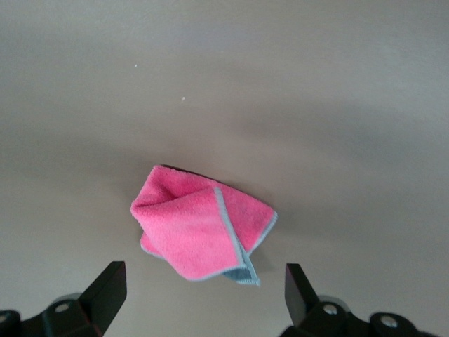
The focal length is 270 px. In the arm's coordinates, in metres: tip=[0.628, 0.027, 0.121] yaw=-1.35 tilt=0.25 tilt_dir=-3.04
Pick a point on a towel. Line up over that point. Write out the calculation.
Towel: at (201, 225)
Going straight down, the gripper lands at: (215, 209)
Offset right in the image ≈ -0.014 m
Offset up in the image ≈ -0.019 m
Image right, in the arm's axes = (cos(yaw), sin(yaw)) = (cos(-1.35), sin(-1.35)) = (0.219, -0.976)
Image up, in the arm's axes = (-sin(yaw), cos(yaw)) = (0.976, 0.219)
Move = offset right × image right + offset up × image up = -0.014 × (0.219, -0.976) + (-0.019) × (0.976, 0.219) = (-0.022, 0.010) m
Target = tip + move = (0.628, 0.027) + (-0.022, 0.010) = (0.606, 0.037) m
Length of the move = √((-0.022)² + 0.010²) = 0.024 m
Already lined up (within 0.02 m)? 0.024 ≥ 0.02, so no
